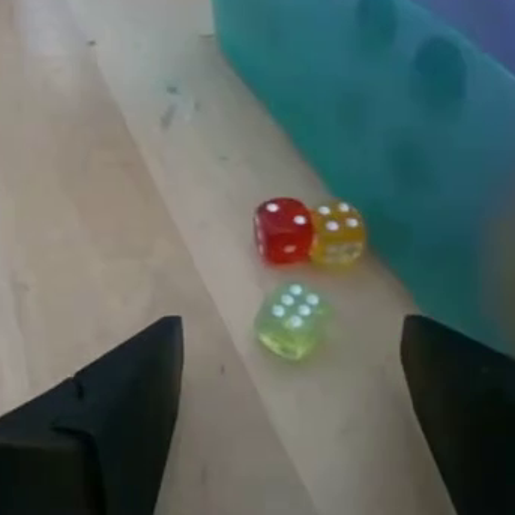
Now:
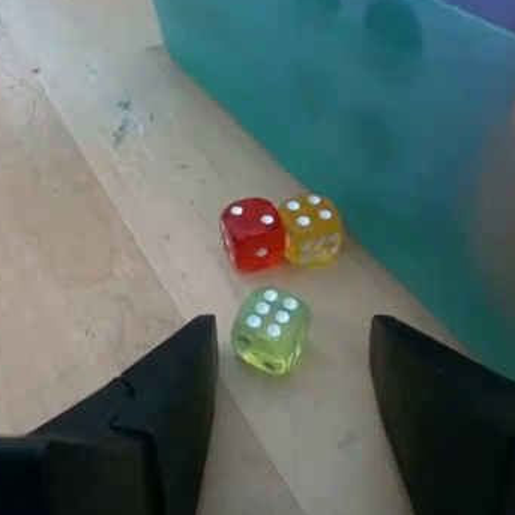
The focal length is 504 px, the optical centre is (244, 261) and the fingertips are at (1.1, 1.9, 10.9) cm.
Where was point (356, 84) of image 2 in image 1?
[396, 117]
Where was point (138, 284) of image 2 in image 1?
[173, 263]
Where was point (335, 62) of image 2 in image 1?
[379, 94]
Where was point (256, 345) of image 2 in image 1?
[277, 332]
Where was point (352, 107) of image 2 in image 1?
[389, 135]
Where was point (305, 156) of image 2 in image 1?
[340, 168]
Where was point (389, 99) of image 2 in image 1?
[423, 137]
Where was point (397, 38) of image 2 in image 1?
[442, 79]
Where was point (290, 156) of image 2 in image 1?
[326, 164]
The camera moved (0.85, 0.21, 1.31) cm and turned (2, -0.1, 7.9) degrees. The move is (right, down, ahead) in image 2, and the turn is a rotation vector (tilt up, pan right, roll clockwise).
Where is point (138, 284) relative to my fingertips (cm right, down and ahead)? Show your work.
In image 1: (173, 263)
Lens distortion: small
Corrected for the turn = (173, 263) rotated by (-2, 0.1, -7.9) degrees = (176, 290)
Shift in x = 176 − 138 = 38 px
Pixels from centre = 176 − 244 = -68 px
Depth = (focal length × move right − pixels from centre × move ahead) / shift = (504 × 0.85 − (-68) × 1.31) / 38 = (428.4 − (-89.08)) / 38 = 517.48 / 38 = 13.6 cm
Right of the camera = (x − centre x) × depth / focal length = (138 − 244) × 13.6 / 504 = -2.9 cm
Down from the camera = (y − centre y) × depth / focal length = (284 − 261) × 13.6 / 504 = 0.6 cm
Offset = (right, down, depth) − fingertips = (-2.9, 0.6, 13.6) − (1.1, 1.9, 10.9) = (-4.0, -1.3, 2.7) cm
Would the fingertips close on that exact spot? no
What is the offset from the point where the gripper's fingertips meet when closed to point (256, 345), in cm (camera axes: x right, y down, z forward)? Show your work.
In image 1: (277, 332)
Lens distortion: small
Corrected for the turn = (277, 332) rotated by (-2, 0.1, -7.9) degrees = (289, 345)
Shift in x = 289 − 256 = 33 px
Pixels from centre = 289 − 244 = 45 px
Depth = (focal length × move right − pixels from centre × move ahead) / shift = (504 × 0.85 − 45 × 1.31) / 33 = (428.4 − 58.95) / 33 = 369.45 / 33 = 11.2 cm
Right of the camera = (x − centre x) × depth / focal length = (256 − 244) × 11.2 / 504 = 0.3 cm
Down from the camera = (y − centre y) × depth / focal length = (345 − 261) × 11.2 / 504 = 1.9 cm
Offset = (right, down, depth) − fingertips = (0.3, 1.9, 11.2) − (1.1, 1.9, 10.9) = (-0.8, 0.0, 0.3) cm
Would the fingertips close on that exact spot? yes
